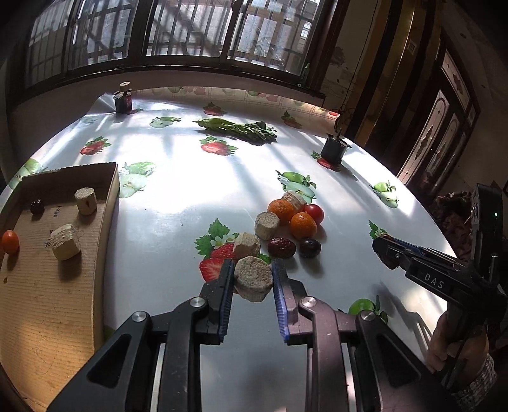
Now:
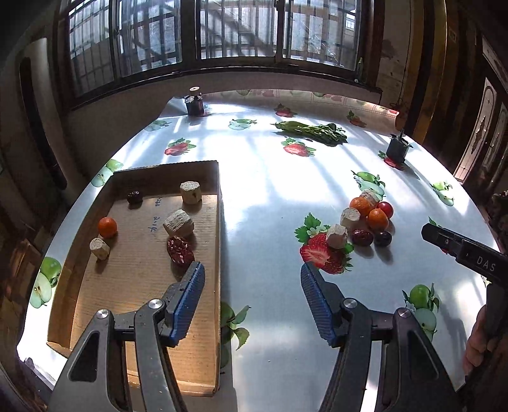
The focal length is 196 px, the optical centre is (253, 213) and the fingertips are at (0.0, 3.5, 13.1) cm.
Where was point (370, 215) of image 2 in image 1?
[293, 220]
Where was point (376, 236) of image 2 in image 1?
[300, 245]
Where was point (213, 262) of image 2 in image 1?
[93, 284]
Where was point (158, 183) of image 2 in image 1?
[61, 189]
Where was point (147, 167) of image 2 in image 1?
[50, 172]
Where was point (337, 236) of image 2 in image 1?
[245, 247]
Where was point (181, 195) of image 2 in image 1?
[77, 204]
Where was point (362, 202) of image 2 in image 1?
[282, 204]
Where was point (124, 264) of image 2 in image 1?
[20, 287]
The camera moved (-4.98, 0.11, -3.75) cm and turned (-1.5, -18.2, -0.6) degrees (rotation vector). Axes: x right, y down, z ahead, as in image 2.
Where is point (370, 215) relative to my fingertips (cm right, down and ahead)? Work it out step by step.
In image 1: (293, 220)
Lens distortion: too large to triangulate
Estimated depth ≈ 24.0 cm
Right of the camera ≈ 16.6 cm
Down from the camera ≈ 0.2 cm
From the fingertips = (right, down, depth) - fingertips = (16.6, 0.2, 24.0) - (0.0, 3.5, 13.1) = (16.6, -3.3, 10.9) cm
Between the fingers? no
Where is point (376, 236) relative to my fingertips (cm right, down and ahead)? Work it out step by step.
In image 1: (300, 245)
Lens distortion: too large to triangulate
Estimated depth ≈ 22.6 cm
Right of the camera ≈ 16.7 cm
Down from the camera ≈ 3.1 cm
From the fingertips = (right, down, depth) - fingertips = (16.7, 3.1, 22.6) - (0.0, 3.5, 13.1) = (16.7, -0.4, 9.5) cm
Between the fingers? no
